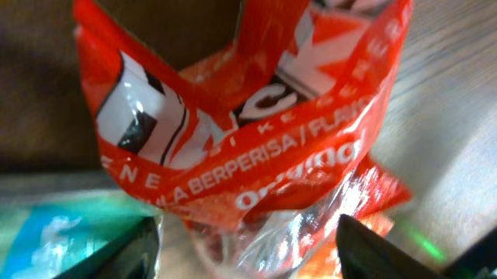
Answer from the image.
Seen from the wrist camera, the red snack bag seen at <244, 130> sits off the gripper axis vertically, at 4.4 centimeters up.
